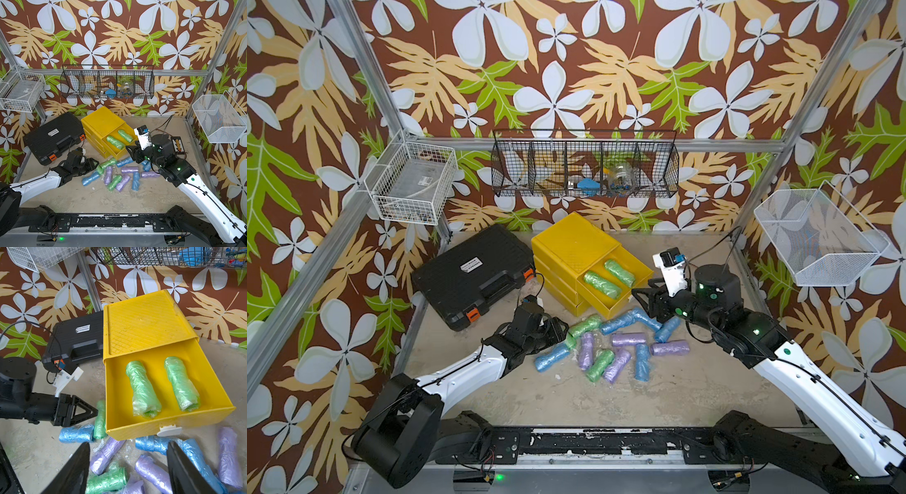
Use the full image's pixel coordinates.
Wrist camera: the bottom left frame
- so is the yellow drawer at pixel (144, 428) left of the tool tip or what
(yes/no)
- No.
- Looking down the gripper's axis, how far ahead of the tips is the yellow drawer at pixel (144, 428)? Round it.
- 9 cm along the approach axis.
